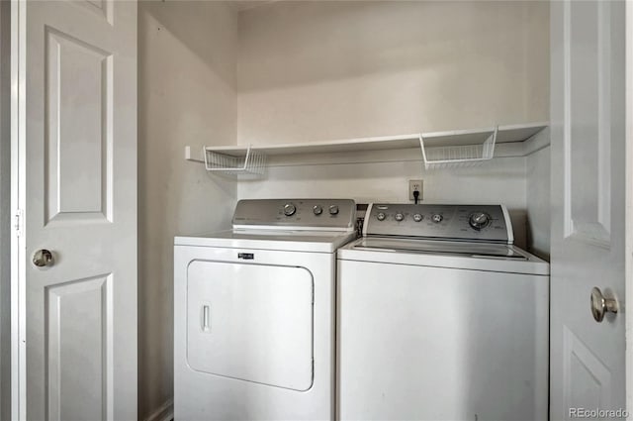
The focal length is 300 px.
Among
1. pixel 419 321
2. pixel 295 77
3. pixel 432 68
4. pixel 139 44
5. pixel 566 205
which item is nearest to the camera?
pixel 566 205

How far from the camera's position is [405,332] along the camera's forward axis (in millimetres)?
1145

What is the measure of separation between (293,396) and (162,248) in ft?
3.22

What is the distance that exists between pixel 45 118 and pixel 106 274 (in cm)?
60

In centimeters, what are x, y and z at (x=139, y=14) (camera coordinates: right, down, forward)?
(-86, -96, 144)

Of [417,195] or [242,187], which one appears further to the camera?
[242,187]

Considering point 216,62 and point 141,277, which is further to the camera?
point 216,62

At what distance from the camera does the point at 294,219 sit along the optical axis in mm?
1710

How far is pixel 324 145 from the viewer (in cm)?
168

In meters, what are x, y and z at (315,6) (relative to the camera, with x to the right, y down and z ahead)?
(-0.01, -1.41, 2.04)

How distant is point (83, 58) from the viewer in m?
1.08

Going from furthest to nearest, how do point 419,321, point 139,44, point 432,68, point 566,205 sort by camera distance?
point 432,68, point 139,44, point 419,321, point 566,205

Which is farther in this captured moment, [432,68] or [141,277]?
[432,68]

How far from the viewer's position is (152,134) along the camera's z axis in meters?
1.51

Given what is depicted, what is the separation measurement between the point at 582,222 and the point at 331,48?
5.95 ft

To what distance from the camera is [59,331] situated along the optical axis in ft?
3.36

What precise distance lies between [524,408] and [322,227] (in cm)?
110

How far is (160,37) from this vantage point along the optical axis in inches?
61.4

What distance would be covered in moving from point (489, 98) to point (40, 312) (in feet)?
7.36

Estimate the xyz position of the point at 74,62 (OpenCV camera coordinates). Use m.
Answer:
(-0.86, -0.52, 1.05)

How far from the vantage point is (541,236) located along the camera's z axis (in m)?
1.39

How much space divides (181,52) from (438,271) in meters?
1.78

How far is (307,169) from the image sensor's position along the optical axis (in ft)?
6.79
